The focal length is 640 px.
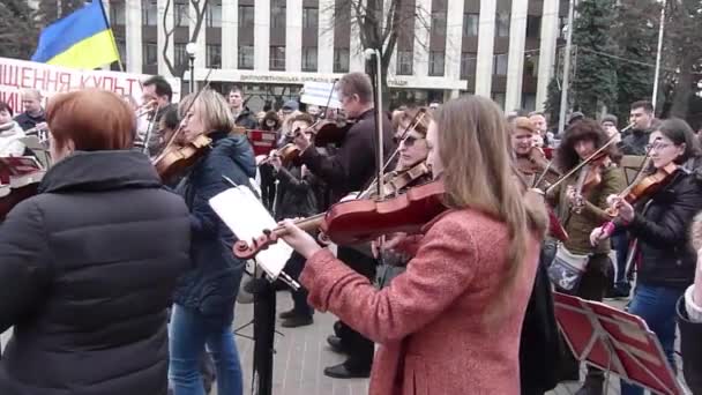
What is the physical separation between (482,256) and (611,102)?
35.0m

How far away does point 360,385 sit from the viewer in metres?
4.39

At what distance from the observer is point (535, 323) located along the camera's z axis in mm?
2160

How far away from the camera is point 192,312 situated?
124 inches

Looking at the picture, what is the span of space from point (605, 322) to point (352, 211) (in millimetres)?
1452

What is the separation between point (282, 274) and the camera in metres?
2.37

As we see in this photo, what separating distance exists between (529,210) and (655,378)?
1.33 m

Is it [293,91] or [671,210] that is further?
[293,91]

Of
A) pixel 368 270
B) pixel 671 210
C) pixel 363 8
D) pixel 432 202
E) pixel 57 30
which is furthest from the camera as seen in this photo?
pixel 363 8

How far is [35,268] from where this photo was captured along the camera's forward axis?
1.70 m

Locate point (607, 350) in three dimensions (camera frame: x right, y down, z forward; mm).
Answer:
(1155, 688, 2871)

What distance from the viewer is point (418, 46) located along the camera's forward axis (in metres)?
41.1

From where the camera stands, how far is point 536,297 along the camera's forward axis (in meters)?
2.17

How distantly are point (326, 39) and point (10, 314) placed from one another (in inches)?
1630

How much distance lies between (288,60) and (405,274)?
41.3 meters

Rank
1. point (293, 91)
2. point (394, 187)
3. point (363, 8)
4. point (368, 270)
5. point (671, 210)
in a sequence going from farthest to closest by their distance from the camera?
point (293, 91)
point (363, 8)
point (368, 270)
point (671, 210)
point (394, 187)

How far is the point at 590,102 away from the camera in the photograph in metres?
33.6

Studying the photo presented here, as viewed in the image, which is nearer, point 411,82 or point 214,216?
point 214,216

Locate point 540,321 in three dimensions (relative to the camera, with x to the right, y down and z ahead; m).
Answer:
(0.64, 0.42, 2.16)

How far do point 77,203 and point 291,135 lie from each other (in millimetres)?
3555

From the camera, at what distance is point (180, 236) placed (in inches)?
82.7

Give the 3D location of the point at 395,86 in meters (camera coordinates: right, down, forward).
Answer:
(2.81, -7.06, 40.44)

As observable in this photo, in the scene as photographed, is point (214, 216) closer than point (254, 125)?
Yes
